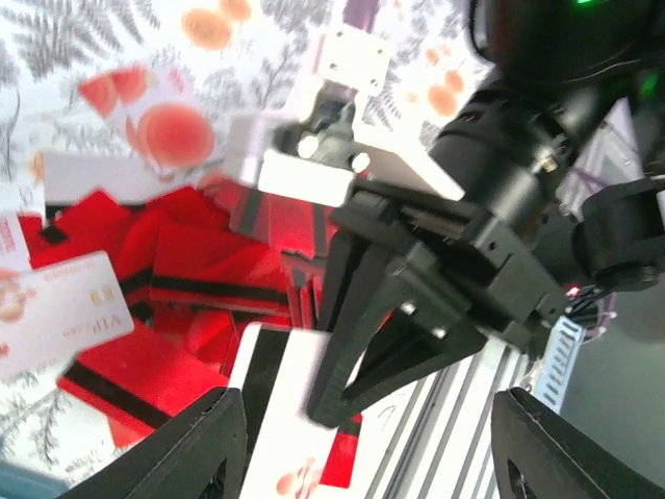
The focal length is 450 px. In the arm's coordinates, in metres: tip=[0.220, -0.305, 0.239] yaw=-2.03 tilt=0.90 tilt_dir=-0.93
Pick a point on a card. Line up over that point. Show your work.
Card: pixel (21, 322)
Where the gripper would land: (191, 408)
Error right in the image ≈ -0.100 m
Error up in the image ≈ 0.047 m
Image right, in the arm's axes = (cos(yaw), sin(yaw)) = (cos(-2.03), sin(-2.03)) = (-0.443, -0.896)
Image up, in the arm's axes = (-sin(yaw), cos(yaw)) = (0.896, -0.443)
Move = error right · image right + error up · image up = -0.100 · (-0.443, -0.896) + 0.047 · (0.896, -0.443) = (0.086, 0.069) m
Target = tip + move = (0.220, -0.305) + (0.086, 0.069) = (0.306, -0.236) m
Distance to move = √(0.086² + 0.069²) = 0.110 m
Lined up before moving (within 0.02 m)? 0.110 ≥ 0.02, so no
